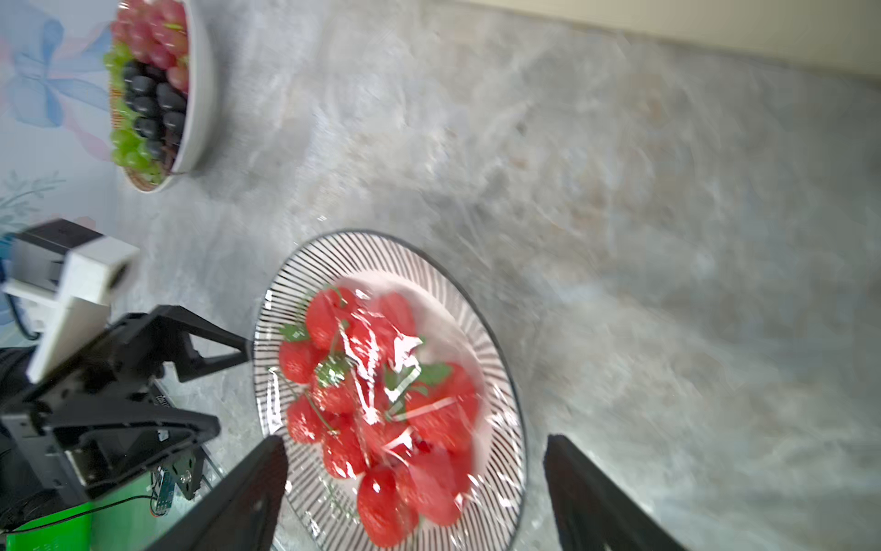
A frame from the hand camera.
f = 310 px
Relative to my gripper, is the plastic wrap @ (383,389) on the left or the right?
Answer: left
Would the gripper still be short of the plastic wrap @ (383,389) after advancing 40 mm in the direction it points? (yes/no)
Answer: yes
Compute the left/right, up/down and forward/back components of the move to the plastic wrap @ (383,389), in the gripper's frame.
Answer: left: 22 mm, down: 42 mm and forward: 65 mm
